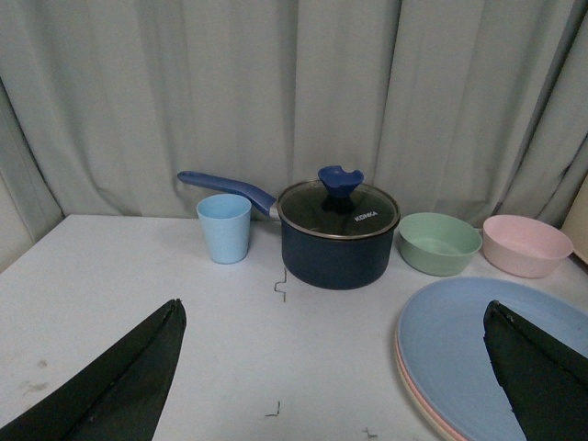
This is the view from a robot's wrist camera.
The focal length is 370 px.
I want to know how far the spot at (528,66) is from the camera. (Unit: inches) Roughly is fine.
approx. 19 inches
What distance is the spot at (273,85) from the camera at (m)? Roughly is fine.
approx. 0.50 metres
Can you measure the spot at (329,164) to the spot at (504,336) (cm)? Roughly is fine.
approx. 49 centimetres
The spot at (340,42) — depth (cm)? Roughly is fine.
approx. 47 centimetres
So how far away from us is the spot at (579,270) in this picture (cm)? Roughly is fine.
approx. 55 centimetres
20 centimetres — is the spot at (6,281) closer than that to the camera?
no
